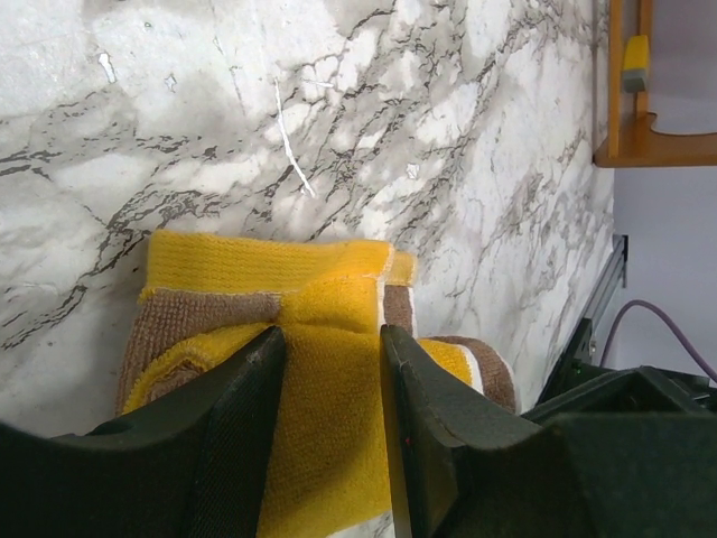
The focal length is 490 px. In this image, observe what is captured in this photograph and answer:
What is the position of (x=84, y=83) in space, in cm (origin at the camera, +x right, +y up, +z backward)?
(-6.5, 4.4, -11.4)

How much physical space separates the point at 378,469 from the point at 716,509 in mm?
124

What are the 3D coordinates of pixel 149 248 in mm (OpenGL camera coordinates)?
(-55, 5, -127)

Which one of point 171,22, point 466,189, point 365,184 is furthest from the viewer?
point 466,189

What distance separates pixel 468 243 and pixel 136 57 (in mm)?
217

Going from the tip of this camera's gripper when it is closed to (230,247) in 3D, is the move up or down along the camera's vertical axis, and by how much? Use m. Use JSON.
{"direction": "up", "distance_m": 0.027}

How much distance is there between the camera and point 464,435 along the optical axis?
68 millimetres

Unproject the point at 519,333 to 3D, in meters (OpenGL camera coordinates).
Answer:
(0.131, -0.053, -0.396)

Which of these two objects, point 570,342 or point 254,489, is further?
point 570,342

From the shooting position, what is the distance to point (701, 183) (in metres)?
0.624

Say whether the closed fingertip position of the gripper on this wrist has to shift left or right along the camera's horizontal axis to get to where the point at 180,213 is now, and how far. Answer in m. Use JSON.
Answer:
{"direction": "left", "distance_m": 0.042}

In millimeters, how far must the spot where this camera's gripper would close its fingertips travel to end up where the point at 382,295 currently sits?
25

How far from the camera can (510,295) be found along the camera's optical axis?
0.370m

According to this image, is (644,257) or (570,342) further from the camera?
(644,257)

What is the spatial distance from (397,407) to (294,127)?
10.8 centimetres

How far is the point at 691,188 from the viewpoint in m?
0.634

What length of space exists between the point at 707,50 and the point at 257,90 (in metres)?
0.659

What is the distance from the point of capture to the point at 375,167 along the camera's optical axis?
0.212 meters

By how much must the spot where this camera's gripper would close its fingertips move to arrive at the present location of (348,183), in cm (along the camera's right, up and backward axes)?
(0.5, 5.5, -4.9)

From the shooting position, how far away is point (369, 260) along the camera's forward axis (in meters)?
0.167

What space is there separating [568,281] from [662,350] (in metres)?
0.385

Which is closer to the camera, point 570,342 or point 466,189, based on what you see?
point 466,189

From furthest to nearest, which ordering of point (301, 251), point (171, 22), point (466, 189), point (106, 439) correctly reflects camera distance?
point (466, 189) → point (301, 251) → point (171, 22) → point (106, 439)

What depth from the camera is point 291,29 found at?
16.4 cm

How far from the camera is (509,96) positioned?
0.325 m

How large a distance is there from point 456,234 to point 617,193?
0.521 meters

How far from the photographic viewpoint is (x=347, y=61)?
0.623 feet
